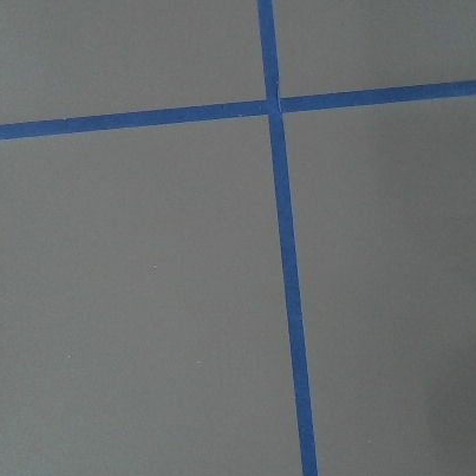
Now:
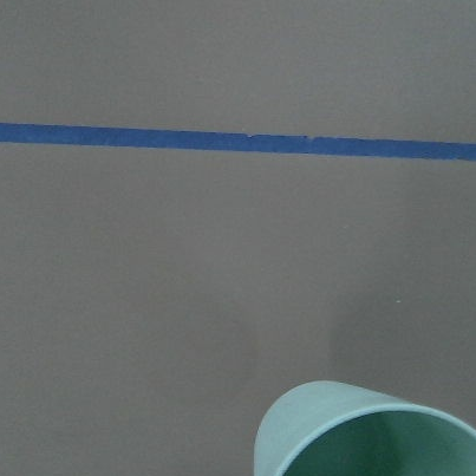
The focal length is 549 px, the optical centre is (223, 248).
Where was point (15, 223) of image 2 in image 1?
[456, 158]
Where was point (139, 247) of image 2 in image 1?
out of view
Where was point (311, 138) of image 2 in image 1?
out of view
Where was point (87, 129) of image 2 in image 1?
out of view
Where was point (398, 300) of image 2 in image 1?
out of view
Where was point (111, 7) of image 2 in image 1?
out of view
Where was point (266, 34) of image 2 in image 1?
out of view
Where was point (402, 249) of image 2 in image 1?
out of view
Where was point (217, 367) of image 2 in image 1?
out of view
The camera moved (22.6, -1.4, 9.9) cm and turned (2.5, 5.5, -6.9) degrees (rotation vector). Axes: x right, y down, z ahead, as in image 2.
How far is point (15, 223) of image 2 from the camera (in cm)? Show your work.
Match in image 1: (456, 158)
Lens distortion: small
Without the rotation = (456, 158) rotated by (-2.5, -5.5, 6.9) degrees = (402, 209)
Parallax in x = 402 - 15 = 387 px
Pixels from centre = 402 - 223 = 179 px
Depth = (focal length * move right - pixels from centre * move ahead) / parallax = (549 * 22.6 - 179 * 9.9) / 387 = (12407.4 - 1772.1) / 387 = 10635.3 / 387 = 27.5 cm
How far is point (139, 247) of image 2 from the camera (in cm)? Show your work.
Match in image 1: out of view, so can't triangulate
Depth by eye ~ 28.2 cm
